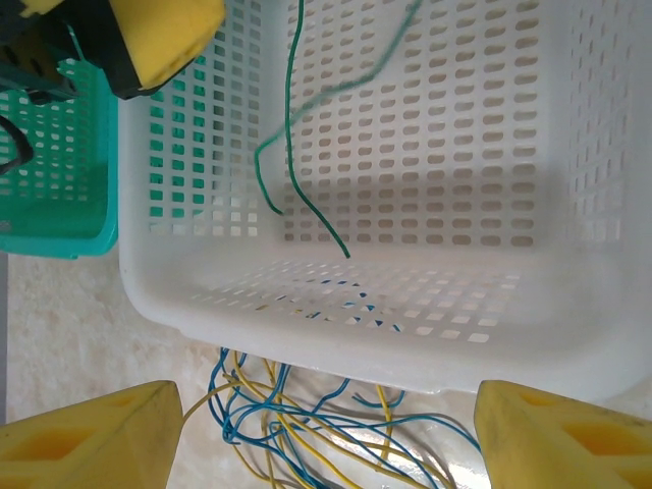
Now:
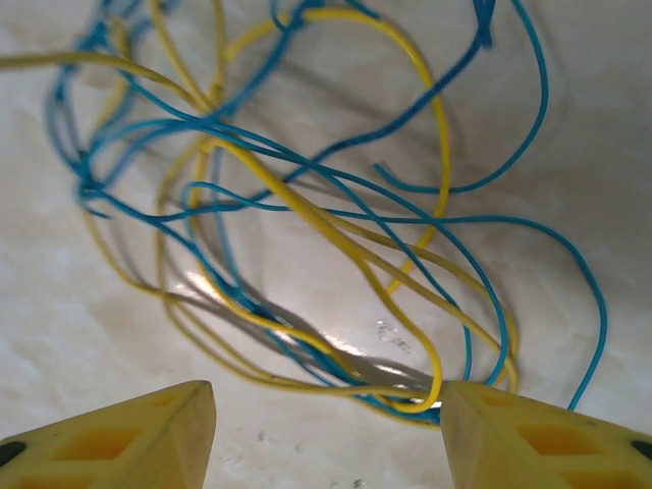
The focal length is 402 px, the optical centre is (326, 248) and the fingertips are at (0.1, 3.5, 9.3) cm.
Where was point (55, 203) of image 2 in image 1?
[216, 435]
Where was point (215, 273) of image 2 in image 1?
[293, 465]
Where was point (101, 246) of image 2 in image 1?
[241, 457]
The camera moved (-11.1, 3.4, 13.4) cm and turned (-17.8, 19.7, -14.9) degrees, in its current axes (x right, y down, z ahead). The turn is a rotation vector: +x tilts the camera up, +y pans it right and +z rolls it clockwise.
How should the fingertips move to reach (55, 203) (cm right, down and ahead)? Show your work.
Same point in image 1: (216, 435)
Lens distortion: small
Corrected for the turn = (216, 435) rotated by (17.8, -19.7, 14.9) degrees = (28, 263)
Disparity in y = 263 - 203 = 60 px
Pixels from centre = 263 - 248 = 15 px
Depth = (focal length * move down - pixels from centre * move ahead) / disparity = (402 * 3.4 - 15 * 13.4) / 60 = (1366.8 - 201) / 60 = 1165.8 / 60 = 19.4 cm
Right of the camera ~ -13.2 cm
Down from the camera ~ -2.2 cm
Offset = (right, down, depth) - fingertips = (-13.2, -2.2, 19.4) - (0.1, 3.5, 9.3) = (-13.3, -5.7, 10.1) cm
Would the fingertips close on that exact spot? no
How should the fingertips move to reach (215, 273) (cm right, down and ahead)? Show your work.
Same point in image 1: (293, 465)
Lens distortion: small
Corrected for the turn = (293, 465) rotated by (17.8, -19.7, 14.9) degrees = (115, 304)
Disparity in x = 115 - 215 = -100 px
Pixels from centre = 115 - 326 = -211 px
Depth = (focal length * move right - pixels from centre * move ahead) / disparity = (402 * (-11.1) - (-211) * 13.4) / (-100) = (-4462.2 - (-2827.4)) / (-100) = -1634.8 / (-100) = 16.3 cm
Right of the camera = (x - centre x) * depth / focal length = (215 - 326) * 16.3 / 402 = -4.5 cm
Down from the camera = (y - centre y) * depth / focal length = (273 - 248) * 16.3 / 402 = 1.0 cm
Offset = (right, down, depth) - fingertips = (-4.5, 1.0, 16.3) - (0.1, 3.5, 9.3) = (-4.6, -2.5, 7.0) cm
Would the fingertips close on that exact spot? no
